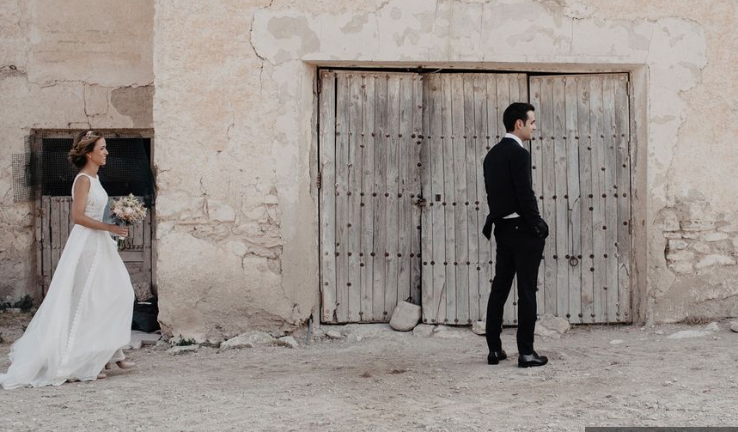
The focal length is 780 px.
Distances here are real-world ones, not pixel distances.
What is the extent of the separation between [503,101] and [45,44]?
442cm

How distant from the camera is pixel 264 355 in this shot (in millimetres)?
5754

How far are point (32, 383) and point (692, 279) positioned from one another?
4868 millimetres

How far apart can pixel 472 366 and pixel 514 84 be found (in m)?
2.47

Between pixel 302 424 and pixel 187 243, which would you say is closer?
pixel 302 424

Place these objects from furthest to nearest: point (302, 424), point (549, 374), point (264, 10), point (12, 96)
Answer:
point (12, 96) → point (264, 10) → point (549, 374) → point (302, 424)

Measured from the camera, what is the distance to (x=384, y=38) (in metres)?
6.10

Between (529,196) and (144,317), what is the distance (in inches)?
145

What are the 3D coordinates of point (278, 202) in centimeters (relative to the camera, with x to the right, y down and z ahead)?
(-71, -11, 614)

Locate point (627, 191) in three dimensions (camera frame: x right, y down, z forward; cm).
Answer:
(211, -20, 639)

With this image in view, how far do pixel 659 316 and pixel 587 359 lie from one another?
124cm

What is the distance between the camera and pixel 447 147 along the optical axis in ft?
21.1

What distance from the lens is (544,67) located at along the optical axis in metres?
6.28

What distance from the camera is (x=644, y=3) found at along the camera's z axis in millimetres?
6141

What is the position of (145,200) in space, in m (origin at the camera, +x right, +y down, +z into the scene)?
(-2.16, -0.15, 7.55)

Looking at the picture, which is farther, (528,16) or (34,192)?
(34,192)

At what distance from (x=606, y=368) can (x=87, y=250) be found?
135 inches

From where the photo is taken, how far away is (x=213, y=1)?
6.10 m

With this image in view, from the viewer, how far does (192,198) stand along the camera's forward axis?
20.1ft

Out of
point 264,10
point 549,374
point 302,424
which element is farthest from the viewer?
point 264,10

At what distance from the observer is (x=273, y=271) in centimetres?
617

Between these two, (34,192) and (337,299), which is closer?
(337,299)

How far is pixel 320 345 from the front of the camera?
606 cm
